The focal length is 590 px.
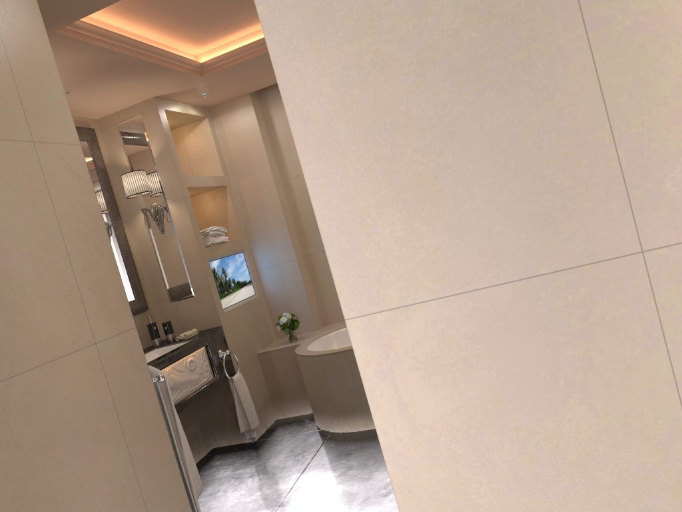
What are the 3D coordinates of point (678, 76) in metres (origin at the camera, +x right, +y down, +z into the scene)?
(0.43, -0.23, 0.76)

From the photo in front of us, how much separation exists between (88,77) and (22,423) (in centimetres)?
241

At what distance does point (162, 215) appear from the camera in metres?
4.15

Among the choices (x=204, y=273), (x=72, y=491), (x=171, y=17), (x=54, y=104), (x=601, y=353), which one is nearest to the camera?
(x=601, y=353)

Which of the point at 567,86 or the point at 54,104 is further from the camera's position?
the point at 54,104

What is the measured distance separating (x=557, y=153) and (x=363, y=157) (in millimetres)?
273

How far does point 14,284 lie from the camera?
5.19ft

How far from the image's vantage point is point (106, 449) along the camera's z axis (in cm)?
174

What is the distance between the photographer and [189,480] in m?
2.32

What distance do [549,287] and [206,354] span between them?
10.7 feet

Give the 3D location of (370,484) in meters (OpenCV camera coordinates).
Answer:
(0.15, 1.16, 3.00)

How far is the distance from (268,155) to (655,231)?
13.5ft

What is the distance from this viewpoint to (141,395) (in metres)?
1.94

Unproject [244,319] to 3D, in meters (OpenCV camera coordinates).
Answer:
(-0.73, 0.48, 4.46)

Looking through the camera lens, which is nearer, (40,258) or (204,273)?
(40,258)

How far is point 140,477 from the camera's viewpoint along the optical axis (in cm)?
184

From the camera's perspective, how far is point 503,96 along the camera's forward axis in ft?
2.68

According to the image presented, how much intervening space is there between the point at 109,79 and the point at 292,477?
2.54 m

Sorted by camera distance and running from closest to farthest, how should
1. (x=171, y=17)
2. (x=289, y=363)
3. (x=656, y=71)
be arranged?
1. (x=656, y=71)
2. (x=171, y=17)
3. (x=289, y=363)

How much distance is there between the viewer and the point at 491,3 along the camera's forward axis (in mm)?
807

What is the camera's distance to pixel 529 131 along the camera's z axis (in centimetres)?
81

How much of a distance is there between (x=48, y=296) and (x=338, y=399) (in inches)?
95.5

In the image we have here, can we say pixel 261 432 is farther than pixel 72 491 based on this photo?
Yes
